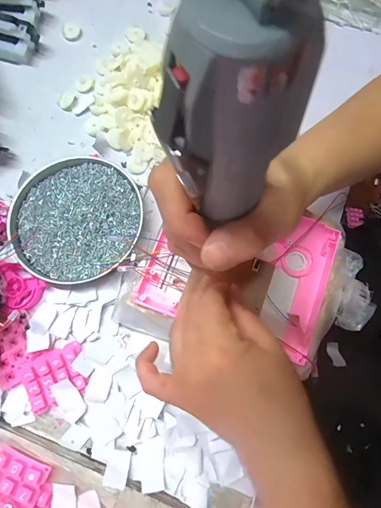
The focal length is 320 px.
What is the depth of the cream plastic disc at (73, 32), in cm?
40.9
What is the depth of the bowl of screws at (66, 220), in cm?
34.5
